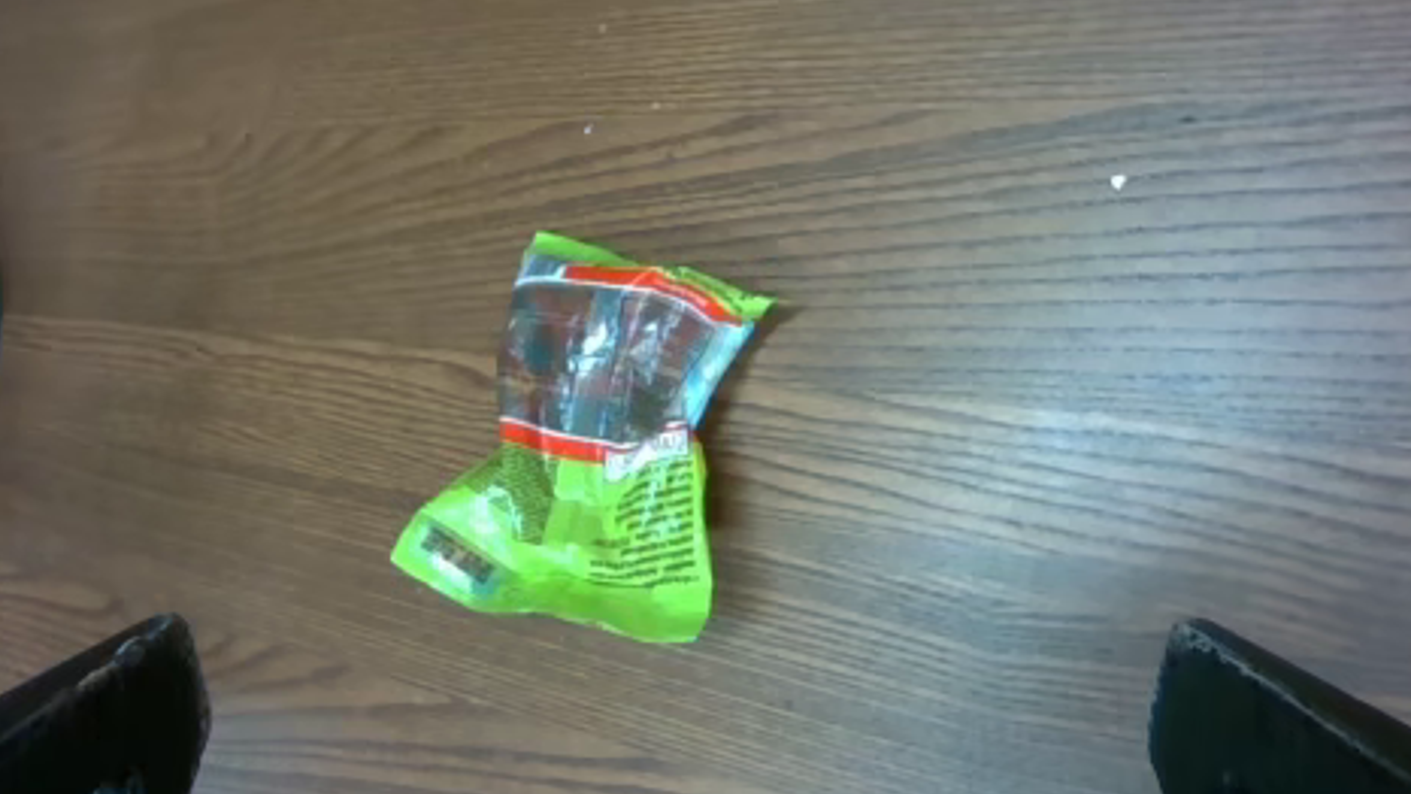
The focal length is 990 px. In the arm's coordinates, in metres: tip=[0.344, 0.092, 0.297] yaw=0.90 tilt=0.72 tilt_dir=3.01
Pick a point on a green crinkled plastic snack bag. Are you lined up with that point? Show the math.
Green crinkled plastic snack bag: at (564, 531)
Spot straight below the gripper: (1012, 531)
Offset right in the picture ≈ -0.172 m
Offset up in the picture ≈ -0.002 m
Picture right, in the arm's axes = (cos(yaw), sin(yaw)) = (cos(0.90), sin(0.90)) = (0.622, 0.783)
Picture up, in the arm's axes = (-sin(yaw), cos(yaw)) = (-0.783, 0.622)
Move = offset right · picture right + offset up · picture up = -0.172 · (0.622, 0.783) + (-0.002) · (-0.783, 0.622) = (-0.105, -0.136) m
New position = tip + move = (0.344, 0.092) + (-0.105, -0.136) = (0.239, -0.044) m
Distance to move = √((-0.105)² + (-0.136)²) = 0.172 m
Lined up (within 0.02 m)? 0.172 ≥ 0.02, so no
